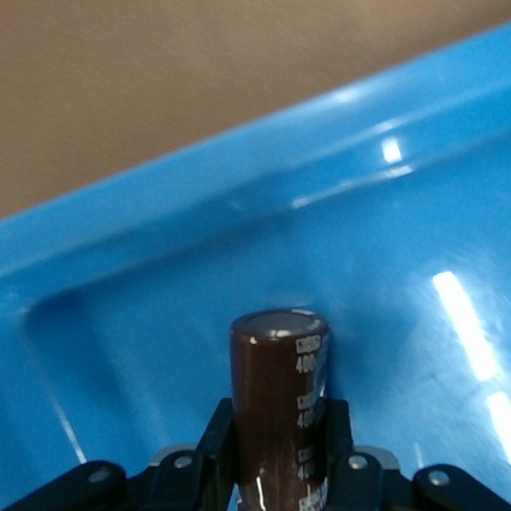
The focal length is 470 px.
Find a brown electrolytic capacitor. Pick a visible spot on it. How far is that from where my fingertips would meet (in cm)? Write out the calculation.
Where the fingertips would meet: at (282, 443), depth ≈ 16.4 cm
Brown electrolytic capacitor: at (275, 384), depth ≈ 12.4 cm
Forward = object depth − fingertip depth = 12.4 − 16.4 = -4.0 cm
Right of the fingertips ≈ 0.1 cm
Down from the fingertips ≈ -3.1 cm
Straight-line distance = √(forward² + right² + down²) = √((-4.0)² + 0.1² + (-3.1)²) = 5.1 cm
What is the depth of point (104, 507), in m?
0.10
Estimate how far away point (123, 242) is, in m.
0.12
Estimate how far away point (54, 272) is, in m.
0.13
